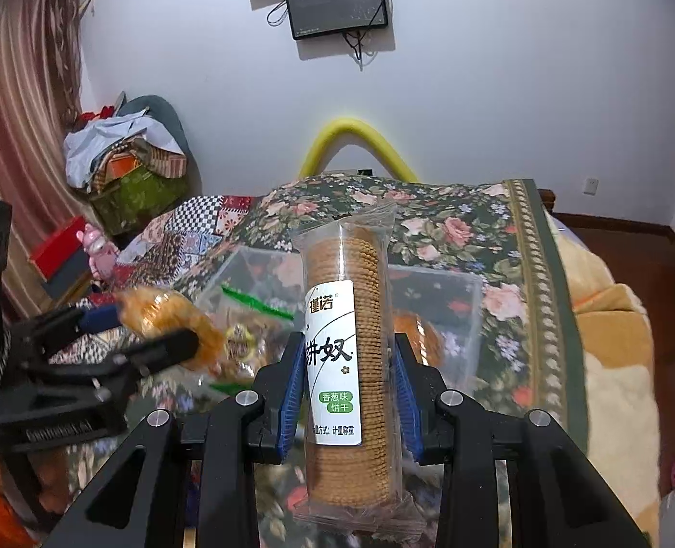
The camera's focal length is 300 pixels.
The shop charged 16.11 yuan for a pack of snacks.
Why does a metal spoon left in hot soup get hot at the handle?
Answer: Metal conducts heat well, so heat travels from the soup up to the handle.
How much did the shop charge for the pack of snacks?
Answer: 16.11 yuan
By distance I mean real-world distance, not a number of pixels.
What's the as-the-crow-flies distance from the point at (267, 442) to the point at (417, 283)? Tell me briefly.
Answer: Around 21.2 cm, point to point.
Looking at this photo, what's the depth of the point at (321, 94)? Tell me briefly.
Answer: The camera is 112.1 cm from the point at (321, 94).
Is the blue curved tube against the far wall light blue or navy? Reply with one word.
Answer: Yellow.
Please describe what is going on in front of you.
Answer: My gripper is holding a clear packet of round, thin biscuits stacked in a tall column, with a white label on the front. Behind it, a clear plastic bin with wrapped food sits on a floral cloth, and another black gripper on the left holds a wrapped item. The room has pale walls, a curtain and a pile of fabric items in the corner.
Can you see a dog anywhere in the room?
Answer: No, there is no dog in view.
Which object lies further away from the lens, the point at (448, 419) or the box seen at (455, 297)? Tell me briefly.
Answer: Probably the box seen at (455, 297).
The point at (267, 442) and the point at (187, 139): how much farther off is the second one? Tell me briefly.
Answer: The point at (187, 139) is 130.2 cm farther back.
